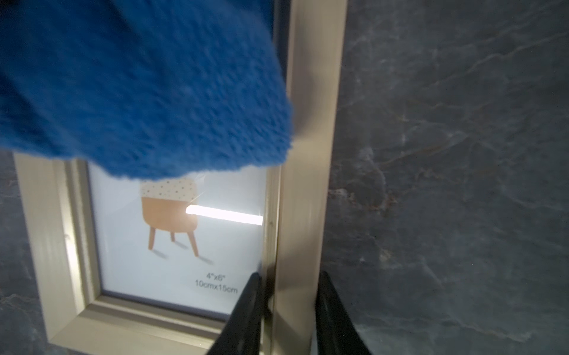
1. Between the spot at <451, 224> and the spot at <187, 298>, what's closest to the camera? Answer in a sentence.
Comparing the spot at <451, 224> with the spot at <187, 298>, the nearer to the camera is the spot at <451, 224>.
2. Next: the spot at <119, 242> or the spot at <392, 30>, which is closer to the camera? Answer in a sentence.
When the spot at <119, 242> and the spot at <392, 30> are compared by distance to the camera, the closer is the spot at <392, 30>.
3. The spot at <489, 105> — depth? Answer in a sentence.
The spot at <489, 105> has a depth from the camera of 7.6 cm.
